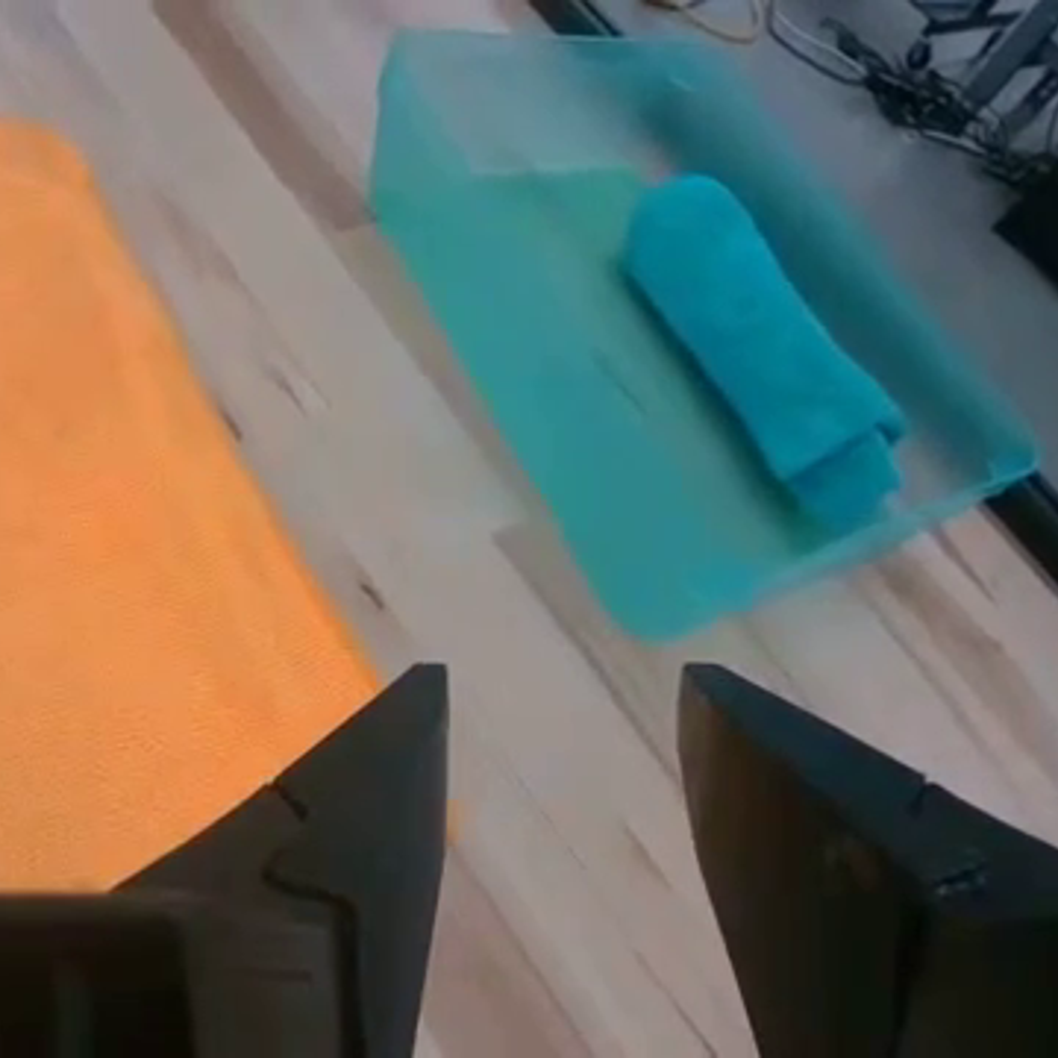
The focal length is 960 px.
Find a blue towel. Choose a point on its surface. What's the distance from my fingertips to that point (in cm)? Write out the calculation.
Where the fingertips would meet: at (565, 697), depth ~ 10.9 cm
Blue towel: at (818, 415), depth ~ 37.7 cm
Forward = object depth - fingertip depth = 37.7 - 10.9 = 26.8 cm
Right of the fingertips ~ 12.6 cm
Down from the fingertips ~ -6.5 cm
Total distance = sqrt(forward**2 + right**2 + down**2) = sqrt(26.8**2 + 12.6**2 + (-6.5)**2) = 30.3 cm
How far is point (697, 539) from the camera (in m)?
0.294
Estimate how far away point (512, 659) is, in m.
0.316
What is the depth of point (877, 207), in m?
2.253
